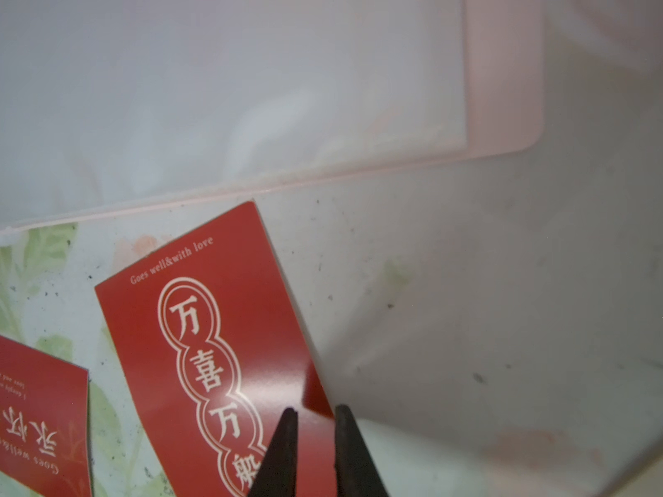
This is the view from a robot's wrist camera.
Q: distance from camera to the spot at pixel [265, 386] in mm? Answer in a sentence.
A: The camera sees the spot at pixel [265, 386] at a depth of 109 mm.
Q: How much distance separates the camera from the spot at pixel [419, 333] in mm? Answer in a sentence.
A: In camera coordinates, the spot at pixel [419, 333] has a depth of 94 mm.
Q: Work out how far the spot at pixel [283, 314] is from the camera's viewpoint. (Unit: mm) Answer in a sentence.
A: Relative to the camera, the spot at pixel [283, 314] sits at a depth of 104 mm.
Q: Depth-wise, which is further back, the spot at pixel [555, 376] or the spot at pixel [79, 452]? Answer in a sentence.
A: Comparing how far the spot at pixel [555, 376] and the spot at pixel [79, 452] are from the camera, the farther is the spot at pixel [79, 452].
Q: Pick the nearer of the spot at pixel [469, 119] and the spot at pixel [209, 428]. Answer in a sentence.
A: In the comparison between the spot at pixel [469, 119] and the spot at pixel [209, 428], the closer to the camera is the spot at pixel [469, 119].
